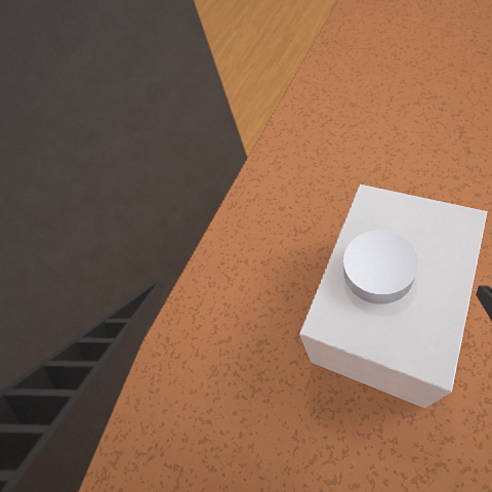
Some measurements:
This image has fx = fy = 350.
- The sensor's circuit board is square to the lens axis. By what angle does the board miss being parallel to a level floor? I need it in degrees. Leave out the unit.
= 34
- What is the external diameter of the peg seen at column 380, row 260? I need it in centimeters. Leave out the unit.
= 3
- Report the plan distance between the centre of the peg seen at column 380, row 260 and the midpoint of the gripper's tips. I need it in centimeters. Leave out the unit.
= 4
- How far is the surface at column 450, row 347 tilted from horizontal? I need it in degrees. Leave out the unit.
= 0
